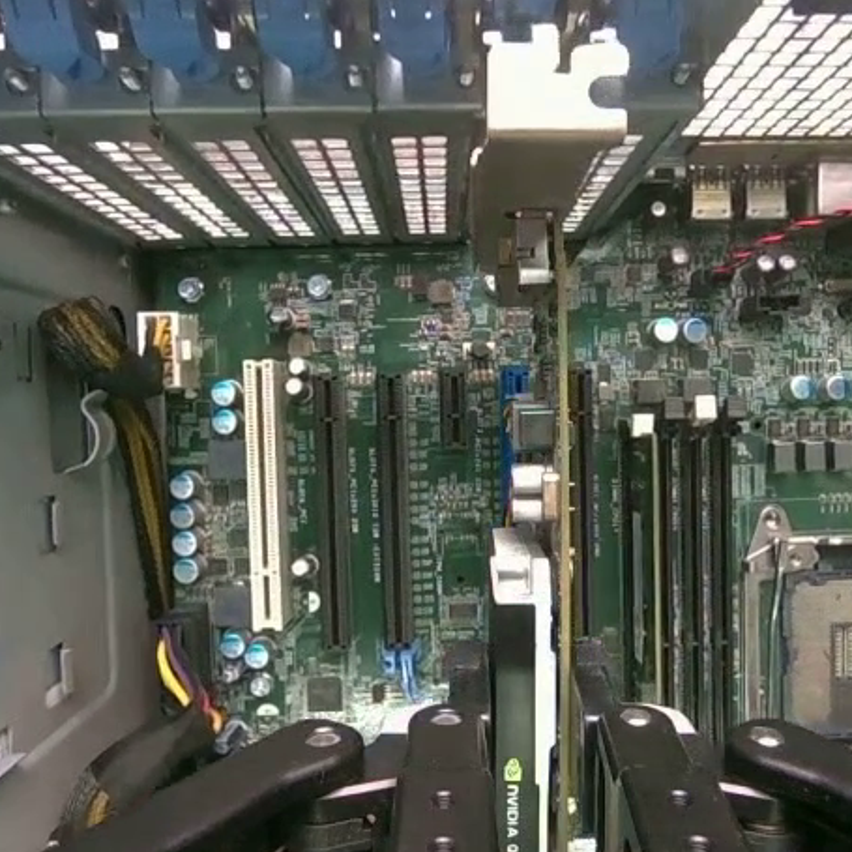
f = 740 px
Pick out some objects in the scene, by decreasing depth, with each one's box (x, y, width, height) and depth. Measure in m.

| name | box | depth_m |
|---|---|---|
| black PCIe slot | [376, 375, 38, 271] | 0.246 |
| cylindrical capacitor | [680, 316, 30, 29] | 0.245 |
| cylindrical capacitor | [818, 375, 34, 28] | 0.244 |
| cylindrical capacitor | [781, 375, 35, 29] | 0.244 |
| cylindrical capacitor | [648, 316, 32, 30] | 0.243 |
| black PCIe slot | [313, 376, 39, 272] | 0.242 |
| cylindrical capacitor | [172, 556, 34, 30] | 0.237 |
| cylindrical capacitor | [170, 530, 30, 28] | 0.236 |
| cylindrical capacitor | [169, 470, 33, 32] | 0.236 |
| cylindrical capacitor | [169, 500, 37, 30] | 0.236 |
| cylindrical capacitor | [210, 378, 32, 30] | 0.235 |
| cylindrical capacitor | [210, 408, 32, 30] | 0.235 |
| white PCI slot | [242, 360, 48, 271] | 0.231 |

